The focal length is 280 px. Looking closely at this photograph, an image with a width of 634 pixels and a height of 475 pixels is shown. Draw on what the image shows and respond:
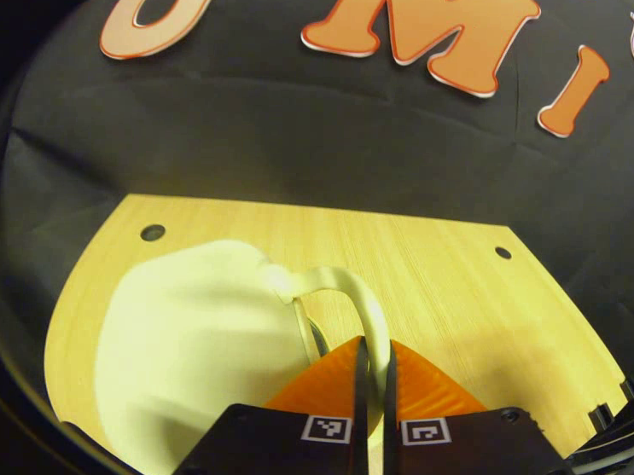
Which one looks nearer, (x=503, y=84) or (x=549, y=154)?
(x=503, y=84)

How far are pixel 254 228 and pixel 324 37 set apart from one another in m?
0.469

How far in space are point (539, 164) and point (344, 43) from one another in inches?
25.09

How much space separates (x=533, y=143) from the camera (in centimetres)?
50.0

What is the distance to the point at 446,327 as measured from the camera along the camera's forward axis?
43.8 cm

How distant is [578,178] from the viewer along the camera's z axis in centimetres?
56.5

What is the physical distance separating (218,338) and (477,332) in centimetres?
46.5

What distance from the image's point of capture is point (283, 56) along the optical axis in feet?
1.254

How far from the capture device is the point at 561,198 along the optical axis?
0.642m

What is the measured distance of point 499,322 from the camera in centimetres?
44.5

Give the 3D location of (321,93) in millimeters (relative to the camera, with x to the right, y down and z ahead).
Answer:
(-6, -306, 450)

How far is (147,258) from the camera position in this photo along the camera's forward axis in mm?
485

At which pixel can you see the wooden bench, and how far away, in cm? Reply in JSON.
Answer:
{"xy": [446, 279], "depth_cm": 54.3}

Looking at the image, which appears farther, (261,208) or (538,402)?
(261,208)

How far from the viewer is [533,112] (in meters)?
0.427

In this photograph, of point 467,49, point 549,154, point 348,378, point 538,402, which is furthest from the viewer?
point 549,154

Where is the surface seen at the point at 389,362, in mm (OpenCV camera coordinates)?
(32, 71, 118)

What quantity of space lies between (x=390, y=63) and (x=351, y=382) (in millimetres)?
535
